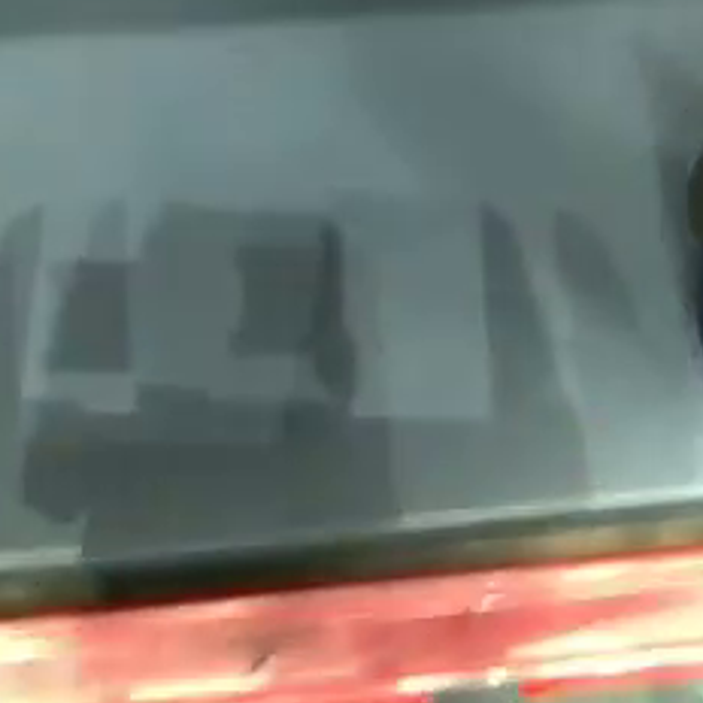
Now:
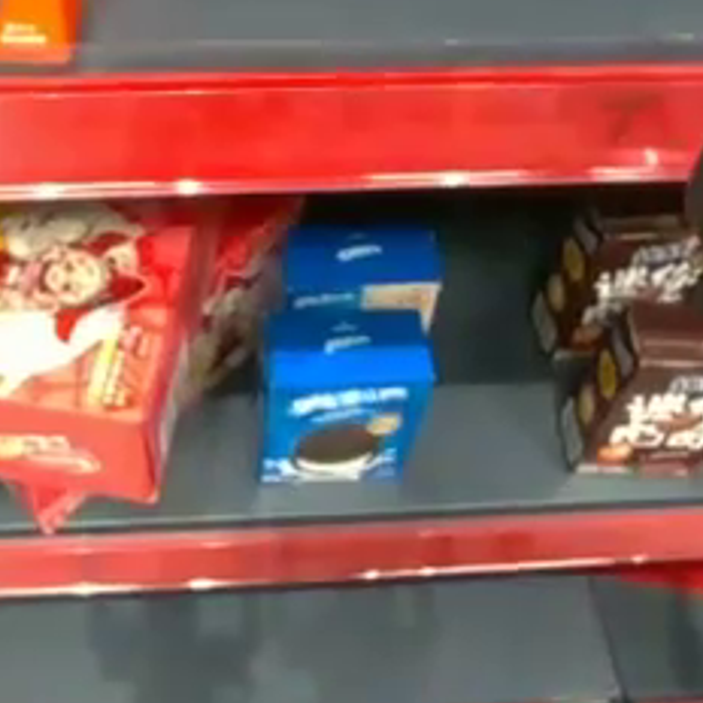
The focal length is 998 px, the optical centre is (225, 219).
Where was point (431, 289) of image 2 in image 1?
hidden
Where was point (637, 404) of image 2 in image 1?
hidden
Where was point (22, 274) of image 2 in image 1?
out of view
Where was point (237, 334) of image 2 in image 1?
hidden
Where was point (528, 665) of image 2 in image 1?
hidden
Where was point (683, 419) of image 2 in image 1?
hidden
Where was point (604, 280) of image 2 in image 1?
hidden
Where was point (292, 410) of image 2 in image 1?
hidden
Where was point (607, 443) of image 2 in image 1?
hidden
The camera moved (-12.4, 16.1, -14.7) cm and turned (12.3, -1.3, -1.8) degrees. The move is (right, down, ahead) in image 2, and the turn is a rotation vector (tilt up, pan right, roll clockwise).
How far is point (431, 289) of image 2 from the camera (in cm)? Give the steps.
In image 1: hidden, so can't triangulate
Estimated depth ≈ 60.7 cm
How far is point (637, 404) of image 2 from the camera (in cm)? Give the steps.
In image 1: hidden, so can't triangulate
Estimated depth ≈ 60.5 cm
